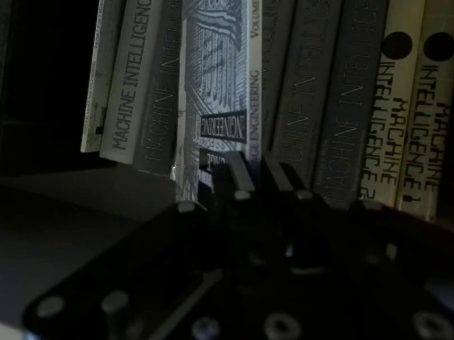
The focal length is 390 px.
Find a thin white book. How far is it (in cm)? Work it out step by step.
Pixel: (143, 11)
Edge pixels: (119, 39), (154, 46)
Size in pixels = √((154 - 119)² + (46 - 39)²) = 36 px
Physical size ≈ 3.8 cm
Depth = focal length × physical size / size in pixels = 390 × 3.8 / 36 = 41.2 cm
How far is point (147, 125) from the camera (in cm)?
38.8
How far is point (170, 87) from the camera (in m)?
0.381
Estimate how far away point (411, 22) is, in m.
0.327
